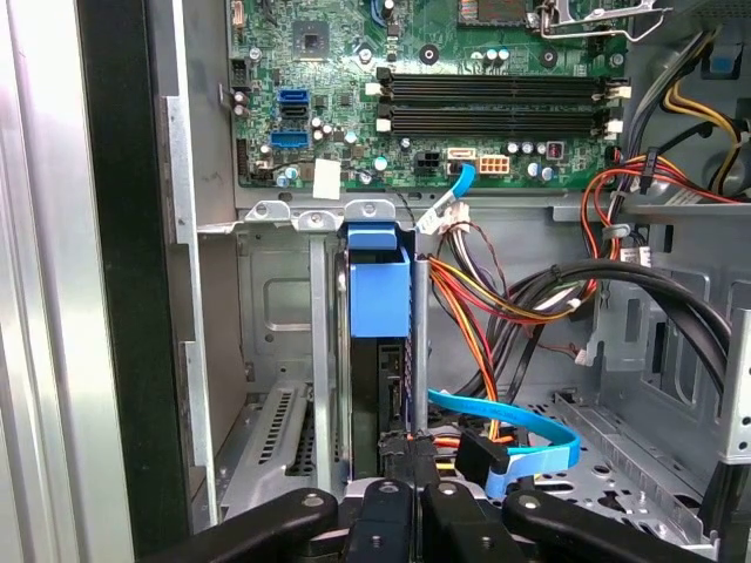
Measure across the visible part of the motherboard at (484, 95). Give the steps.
Real size ≈ 23.5 cm
Edge pixels: (232, 95), (621, 95)
Apparent size = 621 - 232 = 389 px
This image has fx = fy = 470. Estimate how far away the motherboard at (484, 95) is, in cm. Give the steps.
Depth = focal length × real size / apparent size = 470 × 23.5 / 389 = 28.4 cm
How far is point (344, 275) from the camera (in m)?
0.171
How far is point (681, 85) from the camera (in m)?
0.307
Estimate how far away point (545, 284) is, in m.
0.271
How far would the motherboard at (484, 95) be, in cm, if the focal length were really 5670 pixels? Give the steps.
Depth = focal length × real size / apparent size = 5670 × 23.5 / 389 = 342.5 cm
